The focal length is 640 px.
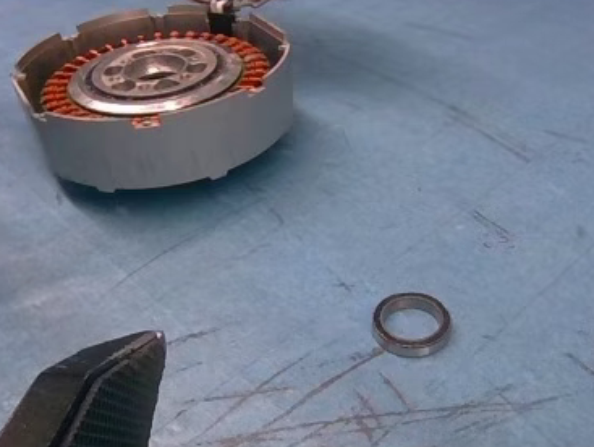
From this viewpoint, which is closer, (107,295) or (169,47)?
(107,295)

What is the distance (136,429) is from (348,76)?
0.739ft

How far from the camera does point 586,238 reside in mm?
197

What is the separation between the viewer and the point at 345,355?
164mm

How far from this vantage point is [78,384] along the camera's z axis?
0.08 meters

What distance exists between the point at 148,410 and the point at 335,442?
0.206 feet

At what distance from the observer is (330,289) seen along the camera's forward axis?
184 millimetres

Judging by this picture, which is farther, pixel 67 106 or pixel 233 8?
pixel 233 8

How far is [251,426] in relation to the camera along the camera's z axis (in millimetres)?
148

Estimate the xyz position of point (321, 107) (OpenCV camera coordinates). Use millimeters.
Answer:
(10, -47, 269)

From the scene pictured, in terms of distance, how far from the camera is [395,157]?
0.778ft

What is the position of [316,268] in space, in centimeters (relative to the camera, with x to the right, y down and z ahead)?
(0.6, 1.4, 19.1)

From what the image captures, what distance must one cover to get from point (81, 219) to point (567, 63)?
0.22 meters

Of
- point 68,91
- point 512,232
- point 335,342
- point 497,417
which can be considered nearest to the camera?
point 497,417

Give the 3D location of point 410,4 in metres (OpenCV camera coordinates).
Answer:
(0.061, -0.117, 0.353)

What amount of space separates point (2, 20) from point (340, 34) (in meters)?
0.18

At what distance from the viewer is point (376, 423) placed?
148mm

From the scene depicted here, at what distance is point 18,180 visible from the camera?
0.24 metres

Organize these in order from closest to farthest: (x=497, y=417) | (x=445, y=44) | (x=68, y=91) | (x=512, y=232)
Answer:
(x=497, y=417), (x=512, y=232), (x=68, y=91), (x=445, y=44)

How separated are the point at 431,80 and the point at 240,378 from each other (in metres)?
0.17

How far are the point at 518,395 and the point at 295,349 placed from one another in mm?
57

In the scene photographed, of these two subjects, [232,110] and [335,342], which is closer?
[335,342]

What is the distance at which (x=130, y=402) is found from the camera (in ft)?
0.29
